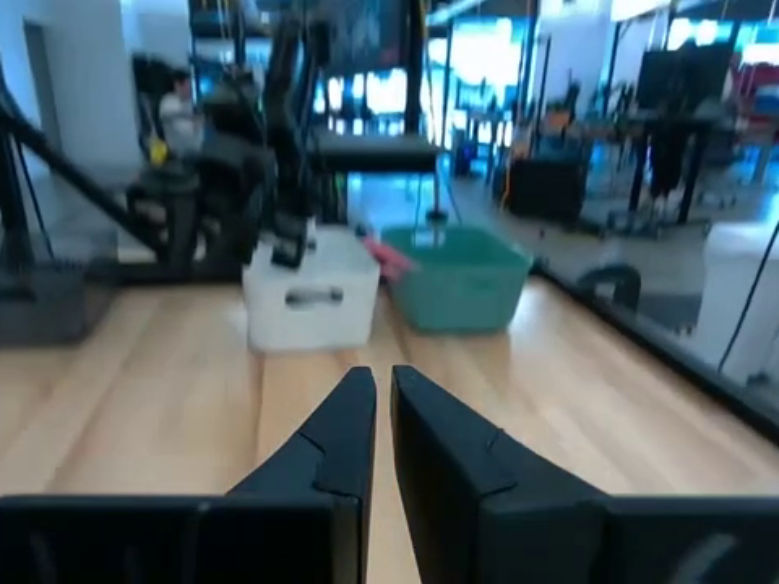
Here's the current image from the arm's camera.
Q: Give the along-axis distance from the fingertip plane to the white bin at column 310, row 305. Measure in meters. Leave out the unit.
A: 0.380
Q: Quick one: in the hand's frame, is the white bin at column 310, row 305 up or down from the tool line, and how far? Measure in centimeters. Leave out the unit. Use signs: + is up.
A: -13.5
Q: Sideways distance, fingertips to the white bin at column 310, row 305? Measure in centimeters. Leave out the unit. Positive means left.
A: +3.7
